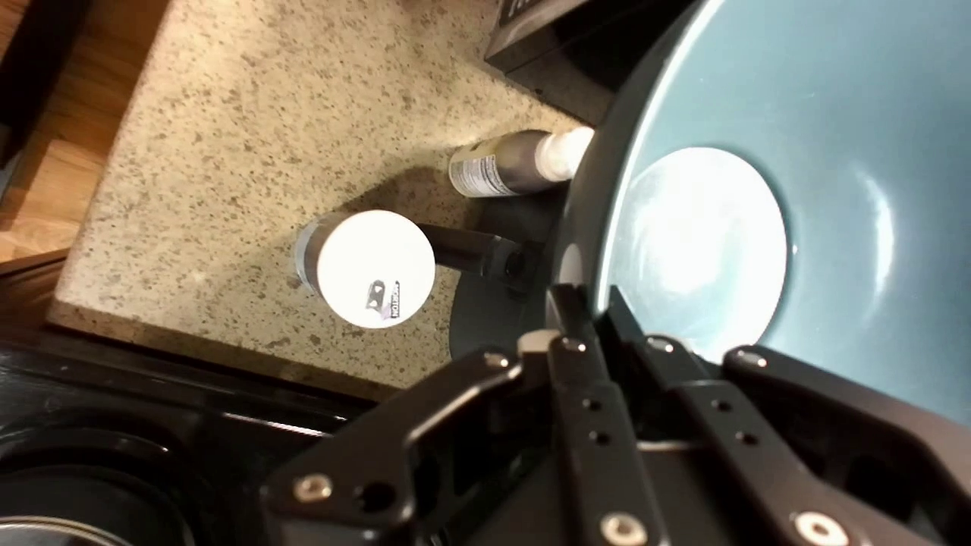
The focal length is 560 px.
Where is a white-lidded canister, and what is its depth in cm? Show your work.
Pixel: (366, 256)
Opposite edges: (364, 211), (364, 327)
Size in pixels = 327 - 211 = 116 px
Real size ≈ 8.3 cm
Distance from the camera = focal length * real size / size in pixels = 560 * 8.3 / 116 = 40.1 cm
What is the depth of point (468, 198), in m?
0.573
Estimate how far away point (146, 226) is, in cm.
45.6
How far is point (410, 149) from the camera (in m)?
0.541
